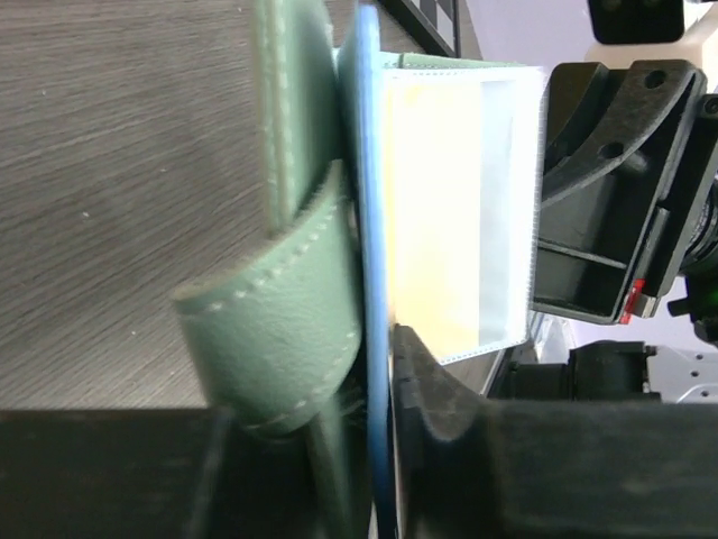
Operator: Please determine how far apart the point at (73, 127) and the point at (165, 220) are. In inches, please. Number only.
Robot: 2.1
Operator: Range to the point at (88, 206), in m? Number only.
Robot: 0.205
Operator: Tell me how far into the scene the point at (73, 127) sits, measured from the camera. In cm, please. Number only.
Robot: 20.5
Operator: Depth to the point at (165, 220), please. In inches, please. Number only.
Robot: 9.2
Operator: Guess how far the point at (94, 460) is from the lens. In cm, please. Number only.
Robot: 3.3
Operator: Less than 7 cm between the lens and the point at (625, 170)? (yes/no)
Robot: no
